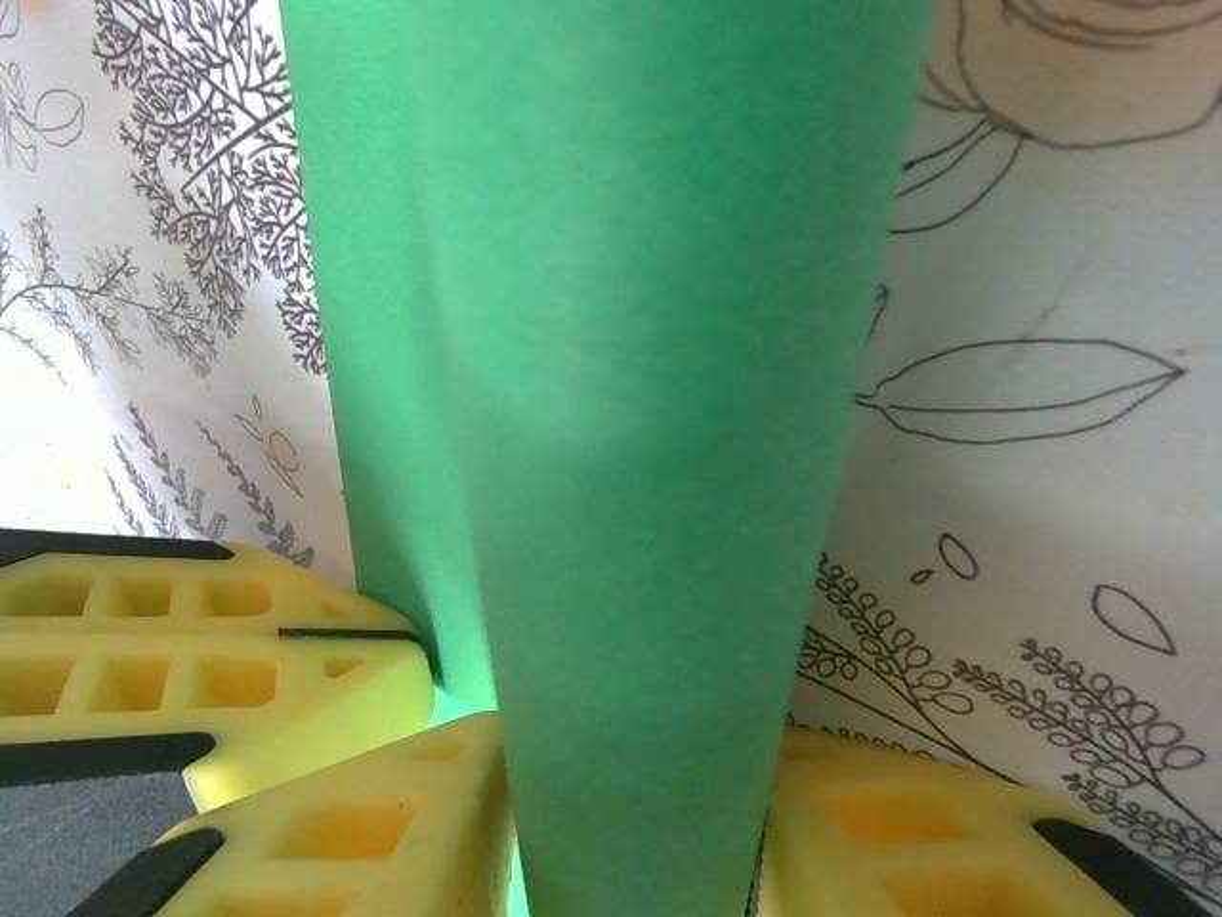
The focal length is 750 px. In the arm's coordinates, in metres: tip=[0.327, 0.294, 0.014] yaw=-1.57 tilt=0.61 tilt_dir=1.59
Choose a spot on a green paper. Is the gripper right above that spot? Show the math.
Green paper: pixel (634, 256)
Going straight down, the gripper lands at: (626, 742)
Error right in the image: about 0.015 m
Error up in the image: about 0.064 m
Image right, in the arm's axes = (cos(yaw), sin(yaw)) = (cos(-1.57), sin(-1.57)) = (0.001, -1.000)
Image up, in the arm's axes = (-sin(yaw), cos(yaw)) = (1.000, 0.001)
Move = error right * image right + error up * image up = 0.015 * (0.001, -1.000) + 0.064 * (1.000, 0.001) = (0.064, -0.015) m
New position = tip + move = (0.327, 0.294) + (0.064, -0.015) = (0.391, 0.279) m
Distance to move = sqrt(0.064^2 + (-0.015)^2) = 0.066 m
Lined up (within 0.02 m)? 0.066 >= 0.02, so no
